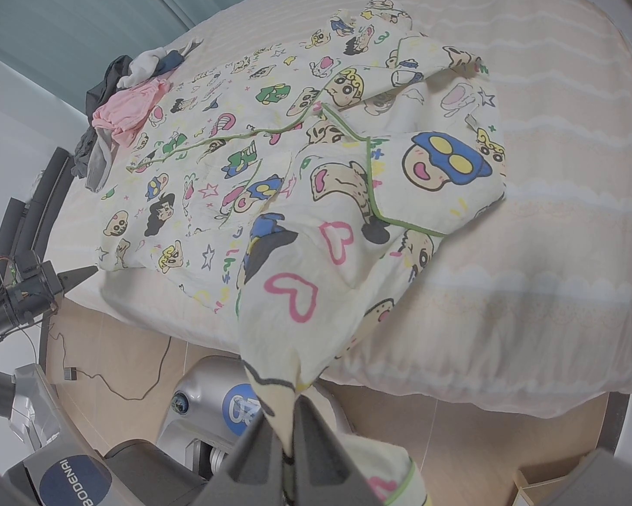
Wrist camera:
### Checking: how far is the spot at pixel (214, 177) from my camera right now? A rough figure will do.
24 cm

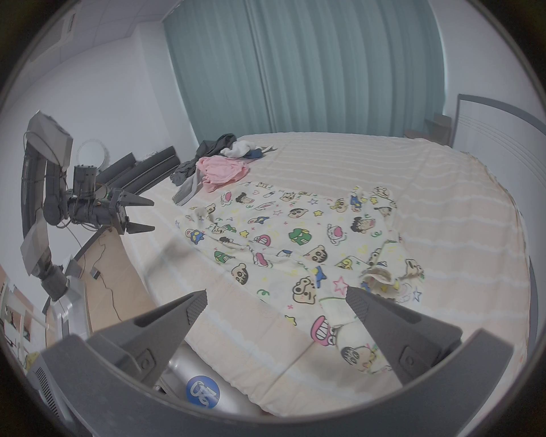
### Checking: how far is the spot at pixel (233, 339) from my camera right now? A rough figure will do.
19 cm

